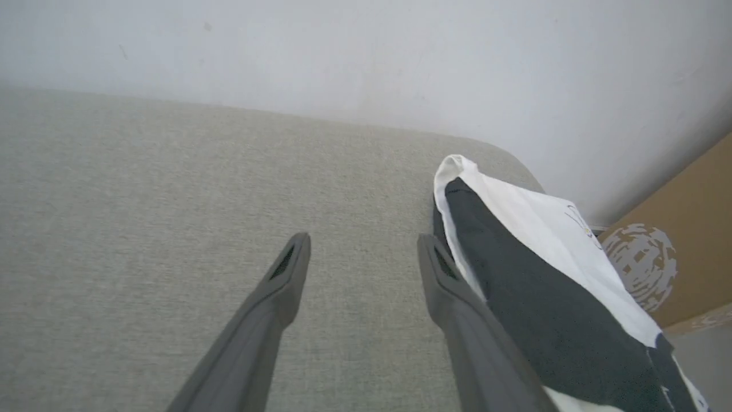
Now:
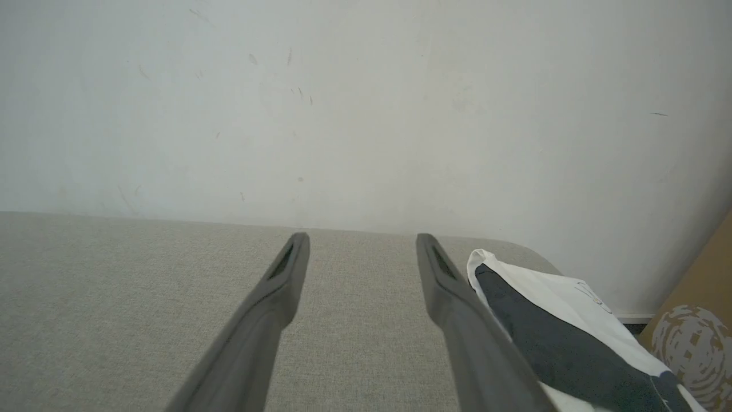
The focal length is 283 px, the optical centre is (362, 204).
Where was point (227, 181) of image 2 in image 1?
[97, 25]
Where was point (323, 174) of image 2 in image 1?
[245, 23]
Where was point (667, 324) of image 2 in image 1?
[616, 239]
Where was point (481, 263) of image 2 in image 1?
[456, 176]
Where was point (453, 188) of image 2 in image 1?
[433, 64]
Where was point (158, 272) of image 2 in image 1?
out of view
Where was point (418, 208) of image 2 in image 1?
[382, 88]
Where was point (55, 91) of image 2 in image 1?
out of view
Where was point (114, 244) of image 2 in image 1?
out of view
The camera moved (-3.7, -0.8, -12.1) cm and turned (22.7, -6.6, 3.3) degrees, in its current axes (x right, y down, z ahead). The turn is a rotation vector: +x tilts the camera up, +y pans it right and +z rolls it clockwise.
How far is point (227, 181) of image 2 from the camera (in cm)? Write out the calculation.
Match in image 1: (97, 25)
Lens distortion: too large to triangulate
Depth ~ 56.9 cm
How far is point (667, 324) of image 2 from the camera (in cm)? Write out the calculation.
Match in image 1: (616, 239)
Lens distortion: too large to triangulate
Depth ~ 62.1 cm
